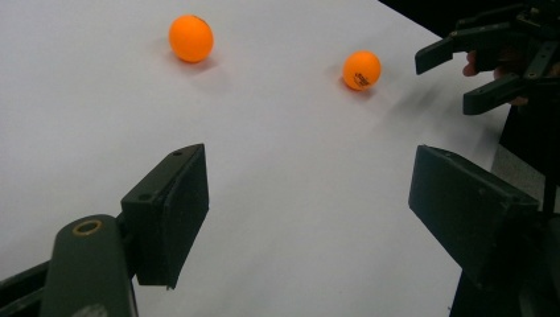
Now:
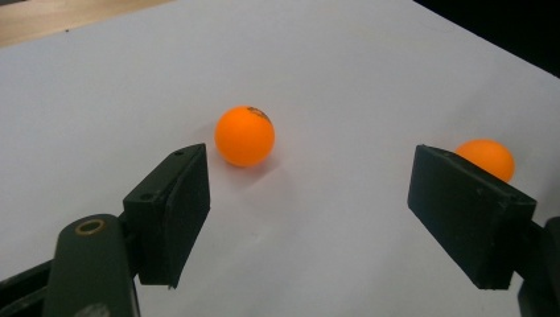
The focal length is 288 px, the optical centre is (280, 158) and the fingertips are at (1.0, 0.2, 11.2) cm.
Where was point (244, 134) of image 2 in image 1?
[191, 36]
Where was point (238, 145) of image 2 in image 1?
[187, 45]
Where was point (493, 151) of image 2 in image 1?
[367, 58]
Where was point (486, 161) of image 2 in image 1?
[363, 65]
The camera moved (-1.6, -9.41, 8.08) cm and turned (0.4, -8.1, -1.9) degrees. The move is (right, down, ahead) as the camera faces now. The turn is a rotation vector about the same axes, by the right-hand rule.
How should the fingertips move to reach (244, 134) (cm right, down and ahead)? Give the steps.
In image 1: (191, 36)
Lens distortion: small
Without the rotation = (191, 36) rotated by (-0.4, 8.1, 1.9) degrees = (238, 40)
Shift in y = 40 - 134 = -94 px
Pixels from centre = 40 - 158 = -118 px
Depth = (focal length × move down - pixels from centre × move ahead) / shift = (288 × (-9.41) - (-118) × 8.08) / (-94) = (-2710.08 - (-953.44)) / (-94) = -1756.64 / (-94) = 18.7 cm
Right of the camera = (x - centre x) × depth / focal length = (244 - 280) × 18.7 / 288 = -2.3 cm
Down from the camera = (y - centre y) × depth / focal length = (134 - 158) × 18.7 / 288 = -1.6 cm
From the fingertips = (right, down, depth) - fingertips = (-2.3, -1.6, 18.7) - (1.0, 0.2, 11.2) = (-3.3, -1.8, 7.5) cm
Between the fingers? no
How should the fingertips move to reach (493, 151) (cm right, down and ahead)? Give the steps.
In image 1: (367, 58)
Lens distortion: small
Without the rotation = (367, 58) rotated by (-0.4, 8.1, 1.9) degrees = (417, 58)
Shift in y = 58 - 151 = -93 px
Pixels from centre = 58 - 158 = -100 px
Depth = (focal length × move down - pixels from centre × move ahead) / shift = (288 × (-9.41) - (-100) × 8.08) / (-93) = (-2710.08 - (-808)) / (-93) = -1902.08 / (-93) = 20.5 cm
Right of the camera ≈ 15.4 cm
Down from the camera ≈ -0.5 cm
From the fingertips = (right, down, depth) - fingertips = (15.4, -0.5, 20.5) - (1.0, 0.2, 11.2) = (14.4, -0.7, 9.3) cm
Between the fingers? no
